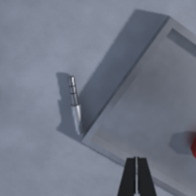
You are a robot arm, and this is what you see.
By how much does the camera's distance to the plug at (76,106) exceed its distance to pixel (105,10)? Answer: 3.3 centimetres
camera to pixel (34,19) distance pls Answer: 21.3 centimetres
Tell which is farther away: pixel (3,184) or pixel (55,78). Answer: Pixel (3,184)
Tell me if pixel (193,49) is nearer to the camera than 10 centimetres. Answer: No
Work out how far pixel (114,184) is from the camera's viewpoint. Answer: 28.1 centimetres
